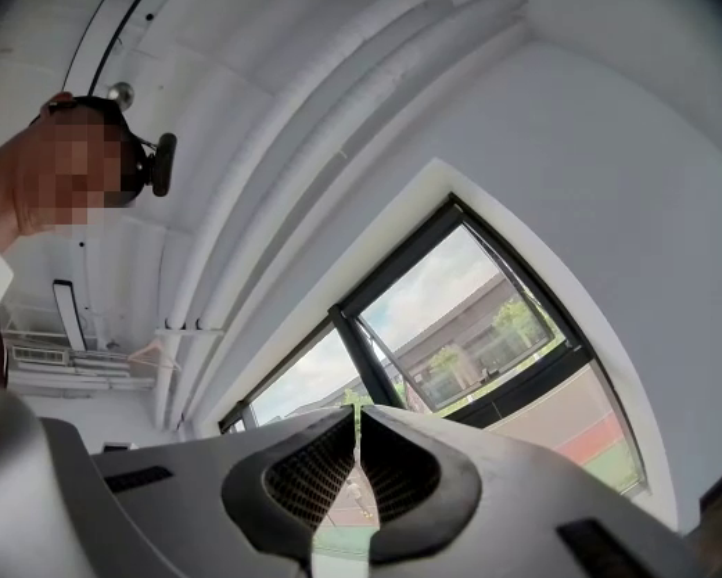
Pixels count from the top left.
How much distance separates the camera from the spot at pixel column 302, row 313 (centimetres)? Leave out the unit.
113.2
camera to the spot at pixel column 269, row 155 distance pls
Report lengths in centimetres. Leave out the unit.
71.9
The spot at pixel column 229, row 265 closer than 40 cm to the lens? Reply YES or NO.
NO
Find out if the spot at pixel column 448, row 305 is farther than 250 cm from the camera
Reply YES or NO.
NO
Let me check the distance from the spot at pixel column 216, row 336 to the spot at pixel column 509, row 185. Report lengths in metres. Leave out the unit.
1.799
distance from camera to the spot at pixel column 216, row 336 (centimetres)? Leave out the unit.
128.6
